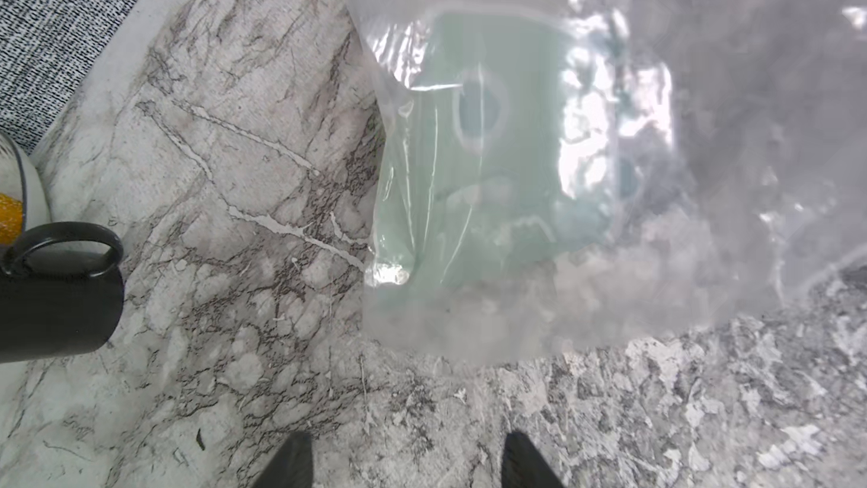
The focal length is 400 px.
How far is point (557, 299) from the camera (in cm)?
21.4
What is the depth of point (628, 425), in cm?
19.5
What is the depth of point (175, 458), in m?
0.281
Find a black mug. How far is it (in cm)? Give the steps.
Position in the image: (25, 300)
Edges: (5, 246), (19, 361)
Size in pixels = sqrt((19 - 5)^2 + (361 - 246)^2) = 116 px
True size: about 7.8 cm
Depth = focal length * true size / size in pixels = 400 * 7.8 / 116 = 26.9 cm
